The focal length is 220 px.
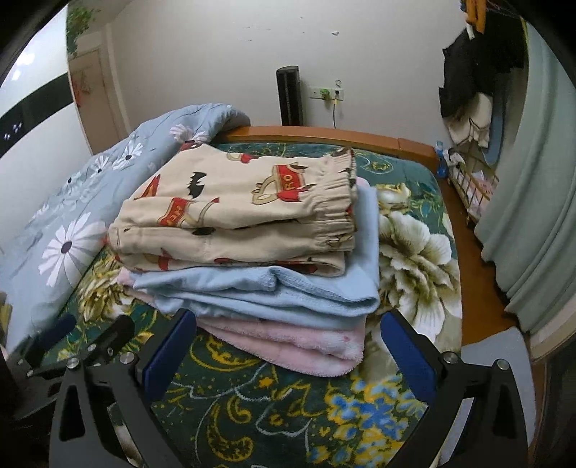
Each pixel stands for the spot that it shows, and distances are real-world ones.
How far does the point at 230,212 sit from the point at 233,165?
0.339 ft

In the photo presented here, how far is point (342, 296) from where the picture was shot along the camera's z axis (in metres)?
0.147

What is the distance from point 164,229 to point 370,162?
1.435ft

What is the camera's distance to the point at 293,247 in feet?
0.491

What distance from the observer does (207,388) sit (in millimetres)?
171

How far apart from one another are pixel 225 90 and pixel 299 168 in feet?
6.370

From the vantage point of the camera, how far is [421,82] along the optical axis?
101.5 centimetres

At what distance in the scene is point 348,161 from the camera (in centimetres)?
17.8

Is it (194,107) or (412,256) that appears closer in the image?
(412,256)

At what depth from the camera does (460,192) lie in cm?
111.1

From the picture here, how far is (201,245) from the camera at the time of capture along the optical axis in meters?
0.165

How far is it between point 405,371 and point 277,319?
9.9 centimetres

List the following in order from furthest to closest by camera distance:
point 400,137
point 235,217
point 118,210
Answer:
point 400,137 → point 118,210 → point 235,217

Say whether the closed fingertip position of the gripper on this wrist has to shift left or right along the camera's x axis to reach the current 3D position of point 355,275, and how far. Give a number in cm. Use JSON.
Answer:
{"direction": "right", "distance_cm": 5.0}

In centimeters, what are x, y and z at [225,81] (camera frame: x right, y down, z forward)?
(-52.9, -142.7, 146.7)

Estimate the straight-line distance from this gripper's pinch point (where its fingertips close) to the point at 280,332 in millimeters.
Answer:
45

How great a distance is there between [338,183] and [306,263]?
0.202 feet

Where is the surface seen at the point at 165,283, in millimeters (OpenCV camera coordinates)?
(-109, 33, 175)

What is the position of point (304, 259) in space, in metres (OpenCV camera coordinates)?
(0.012, 0.009, 0.154)

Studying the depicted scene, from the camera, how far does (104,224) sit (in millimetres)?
337

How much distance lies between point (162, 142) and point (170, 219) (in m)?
0.521

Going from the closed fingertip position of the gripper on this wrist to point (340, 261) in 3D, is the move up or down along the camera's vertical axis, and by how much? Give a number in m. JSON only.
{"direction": "up", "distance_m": 0.026}

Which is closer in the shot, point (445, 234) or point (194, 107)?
point (445, 234)

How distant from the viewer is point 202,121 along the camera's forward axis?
0.597m

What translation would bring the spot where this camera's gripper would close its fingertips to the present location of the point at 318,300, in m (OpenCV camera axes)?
(0.021, 0.001, 0.021)

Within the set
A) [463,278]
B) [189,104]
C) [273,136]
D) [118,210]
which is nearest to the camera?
[118,210]

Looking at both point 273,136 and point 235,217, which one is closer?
point 235,217
